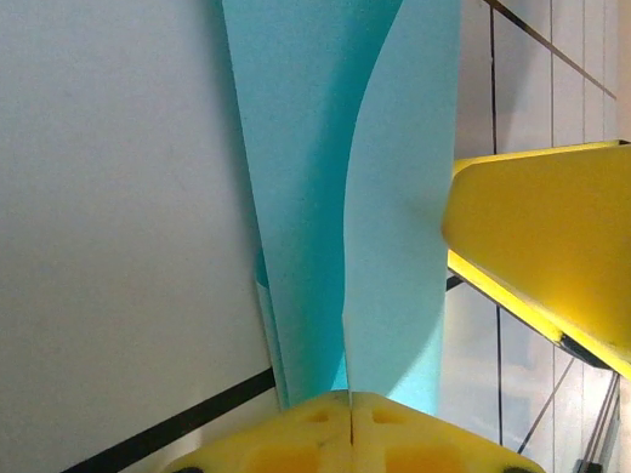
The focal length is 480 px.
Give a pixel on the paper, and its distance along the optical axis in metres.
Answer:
(311,130), 0.096 metres

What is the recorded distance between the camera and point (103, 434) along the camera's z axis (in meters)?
0.066

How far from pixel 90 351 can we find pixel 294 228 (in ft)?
0.138

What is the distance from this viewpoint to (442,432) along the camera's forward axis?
7.3cm

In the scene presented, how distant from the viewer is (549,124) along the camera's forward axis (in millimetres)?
257

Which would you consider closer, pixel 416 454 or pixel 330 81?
pixel 416 454

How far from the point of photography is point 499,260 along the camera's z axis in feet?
0.254

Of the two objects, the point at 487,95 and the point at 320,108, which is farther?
the point at 487,95

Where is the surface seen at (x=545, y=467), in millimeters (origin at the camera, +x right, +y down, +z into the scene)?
(135, 136, 272)

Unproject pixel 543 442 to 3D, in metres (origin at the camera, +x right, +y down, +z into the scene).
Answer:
(0.130, 0.118, 0.266)

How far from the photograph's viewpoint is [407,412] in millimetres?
80

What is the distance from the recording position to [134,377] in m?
0.069

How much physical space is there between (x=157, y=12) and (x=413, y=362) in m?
0.090

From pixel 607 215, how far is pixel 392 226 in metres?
0.047

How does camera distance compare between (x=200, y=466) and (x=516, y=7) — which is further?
(x=516, y=7)

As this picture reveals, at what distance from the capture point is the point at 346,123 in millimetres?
104

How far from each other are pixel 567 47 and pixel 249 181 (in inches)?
11.17

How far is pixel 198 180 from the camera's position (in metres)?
0.078
